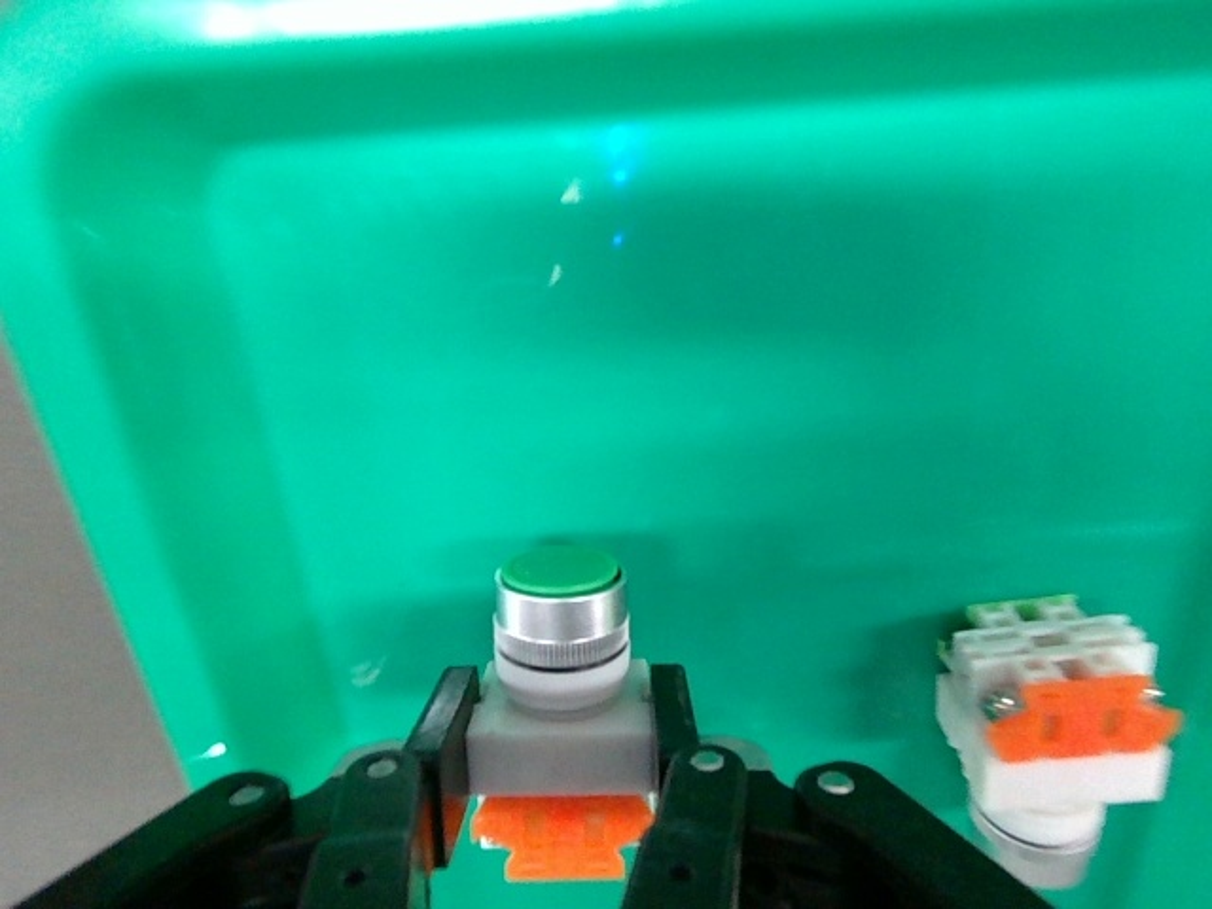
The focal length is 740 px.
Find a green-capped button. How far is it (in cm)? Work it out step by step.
Pixel: (550, 569)
Endpoints: (502, 570), (618, 570)
Size in pixels = 618 - 502 = 116 px
Actual size ≈ 2.4 cm
Depth = focal length × actual size / size in pixels = 740 × 2.4 / 116 = 15.3 cm
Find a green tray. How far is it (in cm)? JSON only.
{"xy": [805, 307], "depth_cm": 14.7}
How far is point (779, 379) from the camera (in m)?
0.153
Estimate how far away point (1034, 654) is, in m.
0.159
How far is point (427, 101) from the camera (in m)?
0.127
